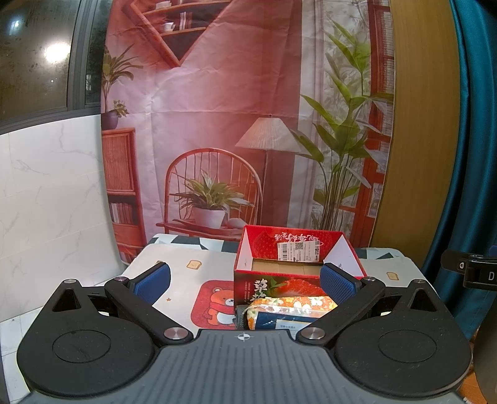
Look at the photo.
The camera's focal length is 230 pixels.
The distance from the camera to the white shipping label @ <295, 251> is 27 inches.
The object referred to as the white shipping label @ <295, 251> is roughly 5 inches long.
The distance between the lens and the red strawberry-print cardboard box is 18 inches.
